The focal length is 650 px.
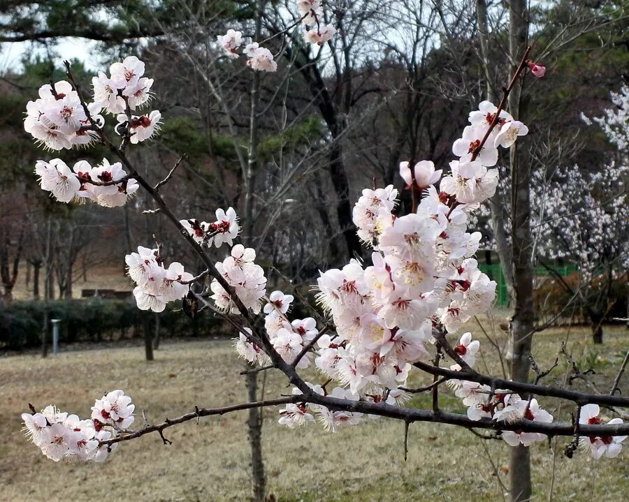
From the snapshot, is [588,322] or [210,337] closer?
[588,322]

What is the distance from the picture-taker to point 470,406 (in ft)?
5.27

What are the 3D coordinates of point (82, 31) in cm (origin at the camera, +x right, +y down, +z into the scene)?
(-238, -225, 666)

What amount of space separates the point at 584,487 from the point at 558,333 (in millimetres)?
8142

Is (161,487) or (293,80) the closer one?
(161,487)

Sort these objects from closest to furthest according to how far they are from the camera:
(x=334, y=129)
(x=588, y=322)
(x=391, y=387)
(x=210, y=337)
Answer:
(x=391, y=387) → (x=334, y=129) → (x=588, y=322) → (x=210, y=337)

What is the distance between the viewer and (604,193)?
11344 millimetres

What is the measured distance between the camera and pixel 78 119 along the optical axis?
1321 millimetres

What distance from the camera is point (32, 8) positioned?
641 centimetres

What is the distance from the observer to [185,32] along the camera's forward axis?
4.98m

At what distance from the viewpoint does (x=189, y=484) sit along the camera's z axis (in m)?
4.84

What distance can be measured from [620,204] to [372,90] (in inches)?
215

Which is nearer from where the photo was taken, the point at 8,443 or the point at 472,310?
the point at 472,310

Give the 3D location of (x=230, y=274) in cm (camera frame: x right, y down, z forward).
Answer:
(-20, 6, 156)

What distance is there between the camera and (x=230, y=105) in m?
8.28

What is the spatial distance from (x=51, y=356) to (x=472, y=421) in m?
12.5

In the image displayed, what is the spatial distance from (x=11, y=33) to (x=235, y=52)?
3270mm

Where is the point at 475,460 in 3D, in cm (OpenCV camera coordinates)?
(125, 163, 505)

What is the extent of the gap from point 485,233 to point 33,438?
10900mm

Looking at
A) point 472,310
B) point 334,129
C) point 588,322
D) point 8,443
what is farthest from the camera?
point 588,322

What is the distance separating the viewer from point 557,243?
13320 mm

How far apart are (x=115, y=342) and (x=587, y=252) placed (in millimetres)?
10300

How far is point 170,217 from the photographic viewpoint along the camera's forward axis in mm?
1229
